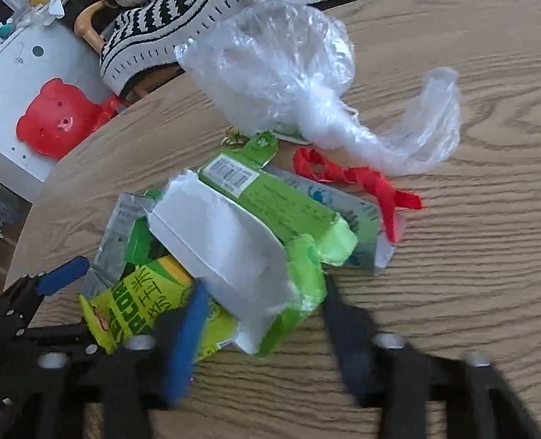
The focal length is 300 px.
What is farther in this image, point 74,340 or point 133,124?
point 133,124

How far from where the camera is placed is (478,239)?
115 millimetres

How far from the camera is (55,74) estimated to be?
107.2 centimetres

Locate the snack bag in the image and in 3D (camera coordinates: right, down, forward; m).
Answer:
(134, 311), at (-0.065, 0.044, 0.130)

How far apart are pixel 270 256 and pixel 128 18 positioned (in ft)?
3.634

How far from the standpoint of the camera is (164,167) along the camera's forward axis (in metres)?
0.266

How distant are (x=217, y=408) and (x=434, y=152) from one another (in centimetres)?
17.6

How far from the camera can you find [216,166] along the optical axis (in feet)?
0.562

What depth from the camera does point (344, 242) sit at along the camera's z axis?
0.117 meters

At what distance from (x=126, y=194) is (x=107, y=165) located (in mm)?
134

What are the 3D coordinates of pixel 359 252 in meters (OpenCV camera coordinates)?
(0.037, 0.014, 0.123)

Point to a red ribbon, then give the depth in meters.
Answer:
(361, 179), 0.143 meters

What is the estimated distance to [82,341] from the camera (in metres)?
0.142

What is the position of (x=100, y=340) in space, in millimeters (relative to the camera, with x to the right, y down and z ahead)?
(-90, 65, 134)

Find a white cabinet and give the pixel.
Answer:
(16, 75)

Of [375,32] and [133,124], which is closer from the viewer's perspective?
[375,32]

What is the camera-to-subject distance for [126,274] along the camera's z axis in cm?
19.8

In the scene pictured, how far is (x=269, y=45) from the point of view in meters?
0.154

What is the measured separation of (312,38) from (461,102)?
0.097 meters

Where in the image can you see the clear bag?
(297, 84)

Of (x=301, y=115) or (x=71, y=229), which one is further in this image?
(x=71, y=229)
